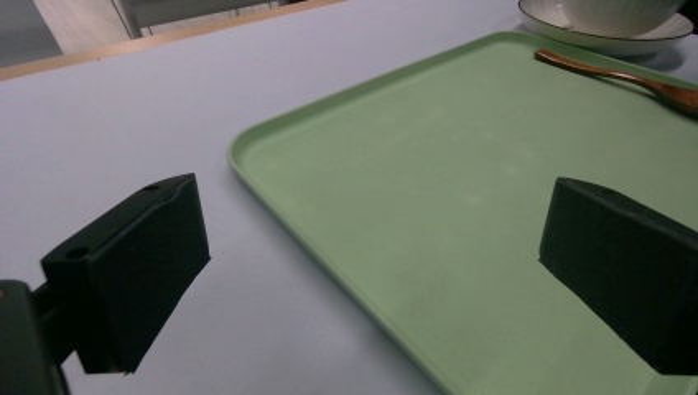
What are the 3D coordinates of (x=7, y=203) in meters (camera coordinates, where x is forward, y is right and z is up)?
(0.217, -0.209, -0.003)

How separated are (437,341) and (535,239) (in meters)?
0.089

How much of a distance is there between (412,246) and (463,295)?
0.122 ft

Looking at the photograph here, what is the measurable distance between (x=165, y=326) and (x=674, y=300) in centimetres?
17.8

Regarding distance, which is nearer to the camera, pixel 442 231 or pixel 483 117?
pixel 442 231

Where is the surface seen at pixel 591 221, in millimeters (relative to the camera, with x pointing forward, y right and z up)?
(83, 57, -5)

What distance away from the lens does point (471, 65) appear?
368 mm

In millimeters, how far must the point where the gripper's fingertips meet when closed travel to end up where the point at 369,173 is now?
130

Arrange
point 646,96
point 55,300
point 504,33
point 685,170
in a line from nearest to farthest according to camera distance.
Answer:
point 55,300 < point 685,170 < point 646,96 < point 504,33

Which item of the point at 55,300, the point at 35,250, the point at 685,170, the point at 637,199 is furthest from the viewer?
the point at 685,170

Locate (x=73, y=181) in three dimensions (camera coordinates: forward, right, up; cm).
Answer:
(23.3, -18.2, 1.1)

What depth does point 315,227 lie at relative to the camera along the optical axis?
20.6cm

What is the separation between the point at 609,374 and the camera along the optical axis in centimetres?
14.9

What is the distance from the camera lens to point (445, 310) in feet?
0.557

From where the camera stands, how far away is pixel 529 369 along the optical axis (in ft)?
0.493

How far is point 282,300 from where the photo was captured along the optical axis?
6.85 inches

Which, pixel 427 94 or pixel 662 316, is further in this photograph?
pixel 427 94

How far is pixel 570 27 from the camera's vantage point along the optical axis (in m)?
0.416

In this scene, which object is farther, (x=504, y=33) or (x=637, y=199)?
(x=504, y=33)

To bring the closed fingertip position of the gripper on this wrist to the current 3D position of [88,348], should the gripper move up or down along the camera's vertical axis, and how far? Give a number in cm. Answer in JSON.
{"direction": "down", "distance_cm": 2.4}

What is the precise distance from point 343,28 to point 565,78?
26.1 cm

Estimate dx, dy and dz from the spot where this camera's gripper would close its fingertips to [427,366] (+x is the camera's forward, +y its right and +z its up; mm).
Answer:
(31, 21, -65)

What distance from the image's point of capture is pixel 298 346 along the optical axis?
6.18 inches

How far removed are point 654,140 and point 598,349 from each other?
0.206 metres

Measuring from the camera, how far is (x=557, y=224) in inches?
3.69

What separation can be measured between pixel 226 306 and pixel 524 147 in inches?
9.05

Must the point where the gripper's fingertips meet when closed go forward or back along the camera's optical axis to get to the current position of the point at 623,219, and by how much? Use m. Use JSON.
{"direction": "back", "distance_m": 0.037}
